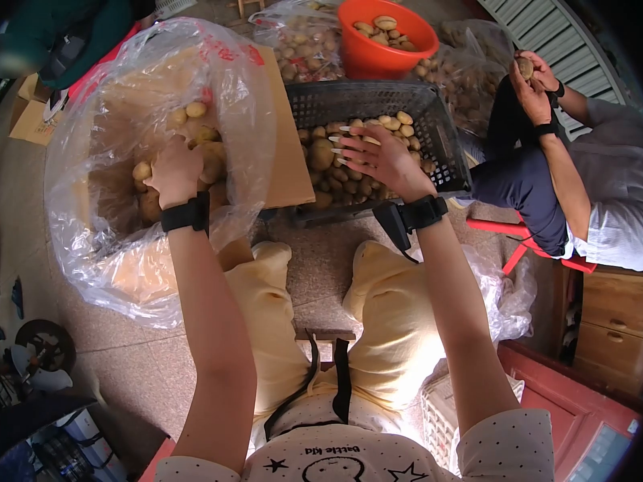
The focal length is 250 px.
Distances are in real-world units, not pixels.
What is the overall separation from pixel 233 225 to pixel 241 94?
0.650 ft

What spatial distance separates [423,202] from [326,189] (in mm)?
480

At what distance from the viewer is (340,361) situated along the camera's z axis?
0.475 meters

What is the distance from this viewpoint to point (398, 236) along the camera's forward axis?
12.92 inches

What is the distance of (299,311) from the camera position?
30.95 inches

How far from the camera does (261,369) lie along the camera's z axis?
1.027ft

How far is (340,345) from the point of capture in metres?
0.536

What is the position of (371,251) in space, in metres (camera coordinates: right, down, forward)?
(0.125, 0.025, 0.618)

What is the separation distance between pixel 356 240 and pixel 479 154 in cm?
62.1

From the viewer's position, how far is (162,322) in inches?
14.86

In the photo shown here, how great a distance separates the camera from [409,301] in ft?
1.099

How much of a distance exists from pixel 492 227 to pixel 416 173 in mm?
870

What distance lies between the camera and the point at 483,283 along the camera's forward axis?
632mm

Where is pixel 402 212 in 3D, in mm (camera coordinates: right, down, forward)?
(110, -39, 319)

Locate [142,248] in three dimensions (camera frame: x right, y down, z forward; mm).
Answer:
(-267, 8, 302)

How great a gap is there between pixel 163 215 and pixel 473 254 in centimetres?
84.4

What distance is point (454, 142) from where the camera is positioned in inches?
22.46
